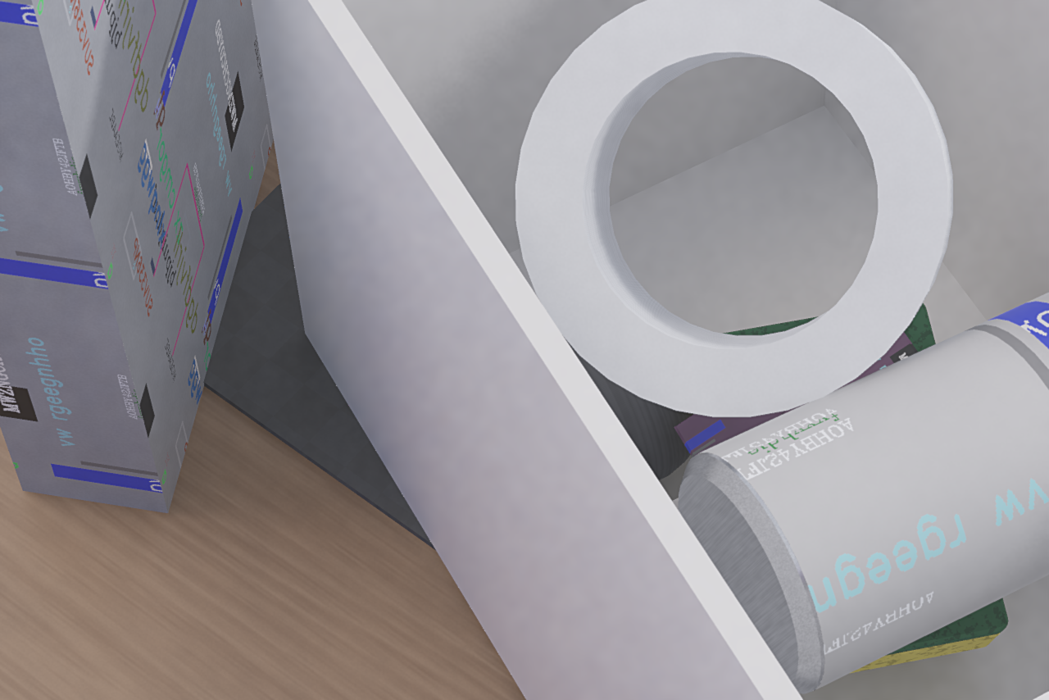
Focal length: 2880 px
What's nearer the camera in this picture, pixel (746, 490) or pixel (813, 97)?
I'd say pixel (746, 490).
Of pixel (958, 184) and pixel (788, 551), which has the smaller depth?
The nearer one is pixel (788, 551).
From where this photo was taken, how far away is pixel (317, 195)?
The depth is 81.8 centimetres.
